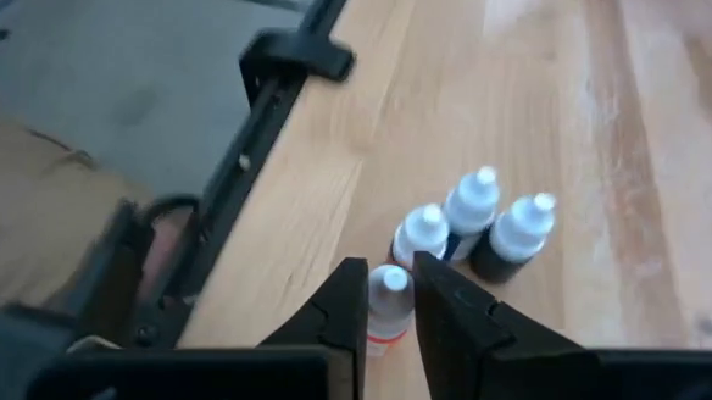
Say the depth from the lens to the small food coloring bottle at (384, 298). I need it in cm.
About 10.2 cm
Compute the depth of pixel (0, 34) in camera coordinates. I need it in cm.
About 149.3 cm
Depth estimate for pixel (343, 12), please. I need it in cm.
About 25.6 cm
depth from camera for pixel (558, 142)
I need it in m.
About 0.204 m
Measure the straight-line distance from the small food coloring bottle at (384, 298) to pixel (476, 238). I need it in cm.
About 6.1 cm
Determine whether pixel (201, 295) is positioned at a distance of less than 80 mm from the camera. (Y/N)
N
